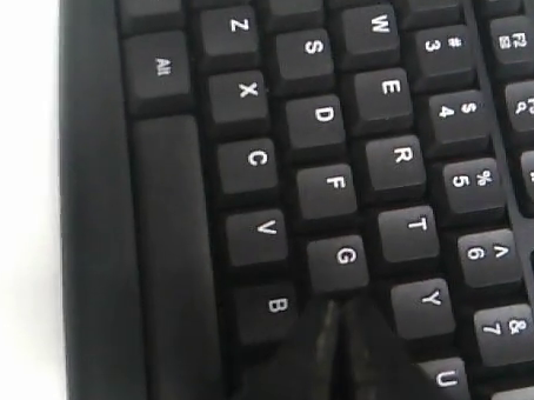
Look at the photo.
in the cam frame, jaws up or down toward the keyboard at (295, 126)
Up

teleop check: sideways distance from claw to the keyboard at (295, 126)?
Left by 1.1 cm

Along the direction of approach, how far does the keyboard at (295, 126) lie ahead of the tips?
4.9 cm

